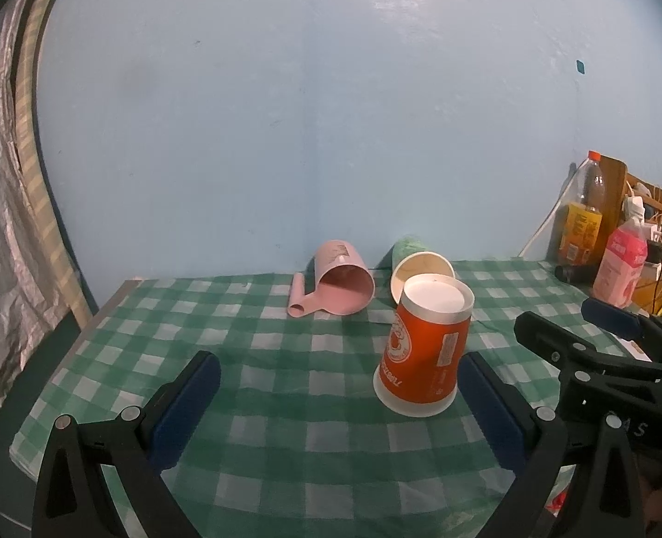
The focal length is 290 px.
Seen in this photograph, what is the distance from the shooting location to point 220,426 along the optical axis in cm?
21.0

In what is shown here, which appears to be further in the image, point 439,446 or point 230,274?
point 230,274

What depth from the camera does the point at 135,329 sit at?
1.034 feet

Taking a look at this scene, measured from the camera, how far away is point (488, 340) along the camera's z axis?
30.9 centimetres

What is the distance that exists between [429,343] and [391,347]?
0.127ft

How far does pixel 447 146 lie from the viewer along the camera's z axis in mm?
400

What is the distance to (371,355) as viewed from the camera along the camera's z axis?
0.298 meters

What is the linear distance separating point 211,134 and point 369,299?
32.7cm

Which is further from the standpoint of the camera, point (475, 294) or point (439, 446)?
point (475, 294)

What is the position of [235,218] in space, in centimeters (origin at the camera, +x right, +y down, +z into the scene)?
(-14.8, -7.9, 42.2)

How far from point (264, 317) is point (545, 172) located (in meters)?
0.577

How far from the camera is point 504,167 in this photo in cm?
42.0

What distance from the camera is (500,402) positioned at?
2.78 inches

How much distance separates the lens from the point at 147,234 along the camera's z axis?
413mm

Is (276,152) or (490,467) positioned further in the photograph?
(276,152)

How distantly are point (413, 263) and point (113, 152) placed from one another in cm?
51.0

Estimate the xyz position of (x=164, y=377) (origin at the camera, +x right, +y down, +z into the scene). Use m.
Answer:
(-0.179, 0.116, 0.252)

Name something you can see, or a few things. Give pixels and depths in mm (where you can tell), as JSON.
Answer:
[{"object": "orange paper cup", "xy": [420, 353], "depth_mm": 203}, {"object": "curtain", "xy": [1, 235]}, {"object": "pink handled cup", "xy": [334, 286], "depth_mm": 390}, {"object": "green checked tablecloth", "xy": [265, 421], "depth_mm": 219}]
